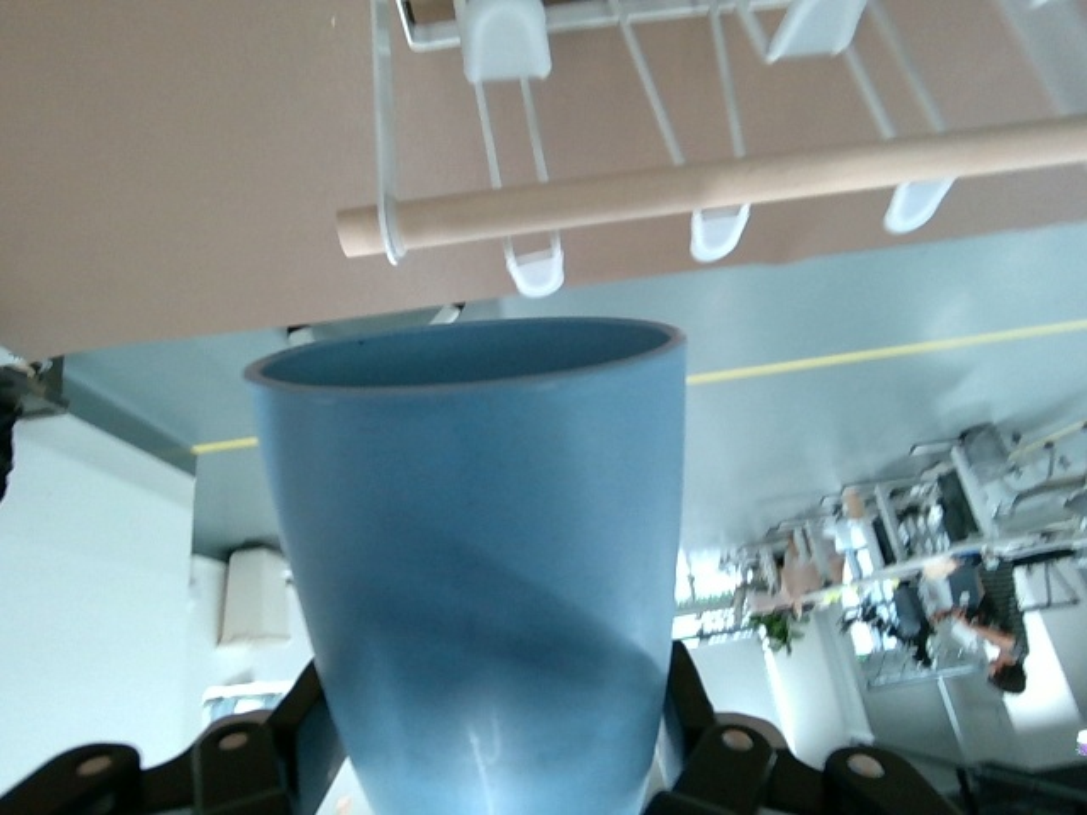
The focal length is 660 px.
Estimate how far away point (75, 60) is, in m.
0.299
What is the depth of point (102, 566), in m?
1.799
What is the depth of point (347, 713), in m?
0.107
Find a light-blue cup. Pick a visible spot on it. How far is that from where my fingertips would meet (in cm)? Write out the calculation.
Where the fingertips would meet: pixel (507, 663), depth ≈ 16.4 cm
Light-blue cup: pixel (476, 510), depth ≈ 8.7 cm
Ahead = object depth - fingertip depth = 8.7 - 16.4 = -7.7 cm
Right of the fingertips ≈ 0.1 cm
Down from the fingertips ≈ -5.0 cm
Total distance = √(ahead² + right² + down²) = √((-7.7)² + 0.1² + (-5.0)²) = 9.2 cm
